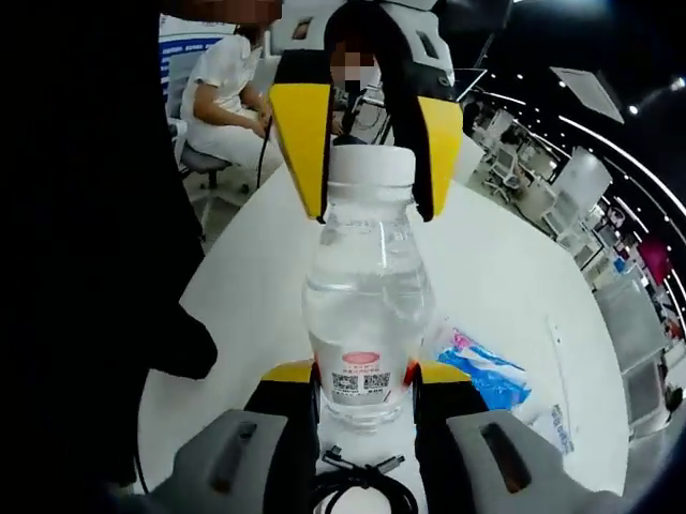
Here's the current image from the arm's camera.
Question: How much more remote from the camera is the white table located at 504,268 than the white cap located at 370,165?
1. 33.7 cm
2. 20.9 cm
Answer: 1. 33.7 cm

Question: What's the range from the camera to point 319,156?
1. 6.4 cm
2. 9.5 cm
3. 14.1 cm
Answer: 1. 6.4 cm

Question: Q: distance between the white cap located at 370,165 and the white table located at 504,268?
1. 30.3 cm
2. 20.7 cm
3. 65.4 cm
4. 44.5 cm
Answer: 4. 44.5 cm

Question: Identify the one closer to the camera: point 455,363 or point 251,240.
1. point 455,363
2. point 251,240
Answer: 1. point 455,363

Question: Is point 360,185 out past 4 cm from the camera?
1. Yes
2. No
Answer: 1. Yes

